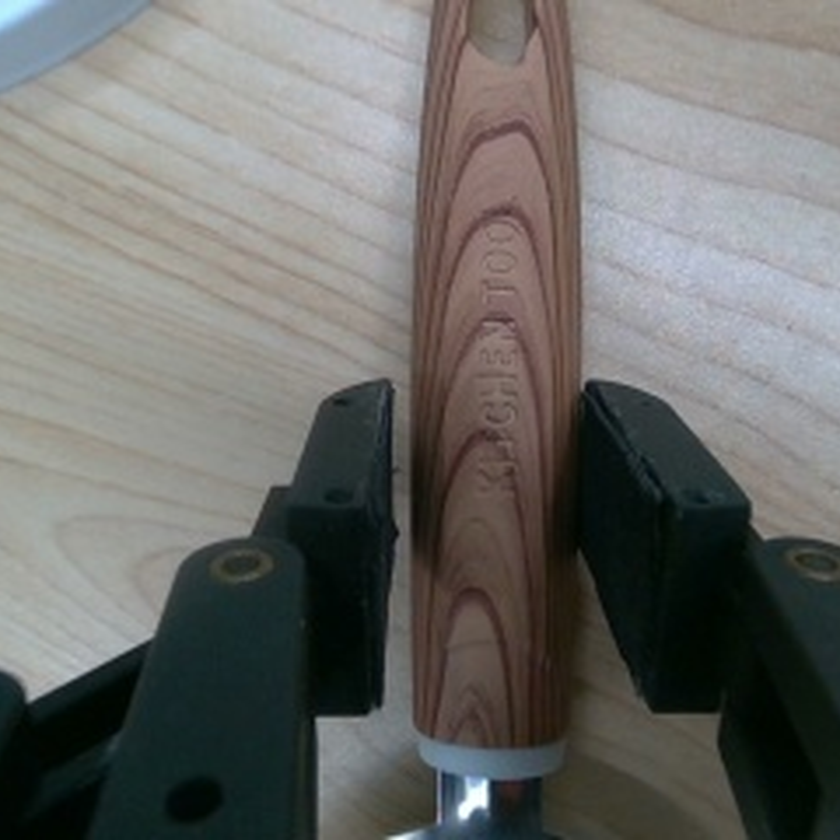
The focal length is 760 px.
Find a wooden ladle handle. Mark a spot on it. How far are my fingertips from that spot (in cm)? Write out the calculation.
Where the fingertips would meet: at (502, 464), depth: about 11.2 cm
Wooden ladle handle: at (495, 383), depth: about 8.9 cm
Forward = object depth - fingertip depth = 8.9 - 11.2 = -2.3 cm
Right of the fingertips: about -0.3 cm
Down from the fingertips: about -1.1 cm
Distance = sqrt(forward^2 + right^2 + down^2) = sqrt((-2.3)^2 + (-0.3)^2 + (-1.1)^2) = 2.6 cm
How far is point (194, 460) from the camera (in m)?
0.123
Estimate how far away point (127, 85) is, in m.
0.125
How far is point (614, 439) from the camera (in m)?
0.083
